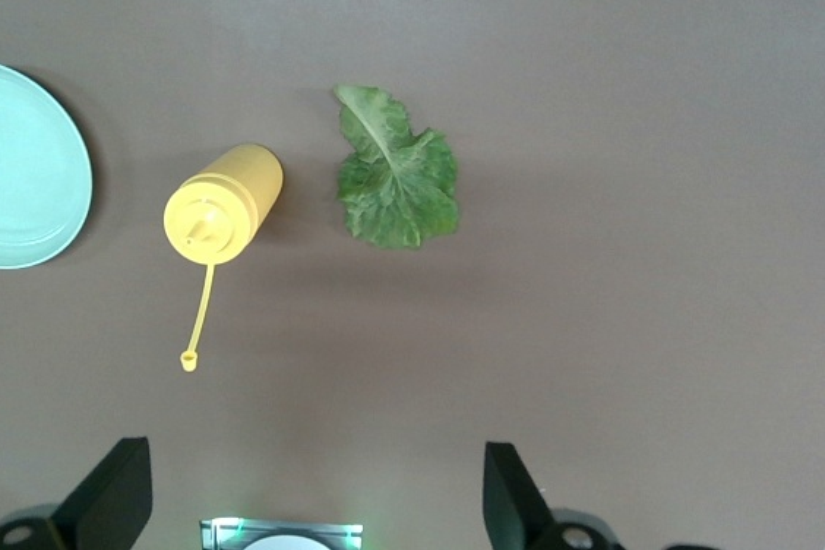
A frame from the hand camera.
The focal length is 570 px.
What move in the gripper's own frame would carry the fingertips to the yellow bottle seen at 215,212? 8.6 cm to the left / 5.7 cm up / 23.4 cm forward
In this wrist-cam shot, is the leaf seen at 397,176 right of the fingers? (yes/no) Yes
Tool tip moves 90 cm along its heading. Still short of the leaf seen at 397,176 afterwards? (yes/no) No
Check the wrist cam and decide if the hand goes up or down to aim at the leaf seen at 397,176. Up
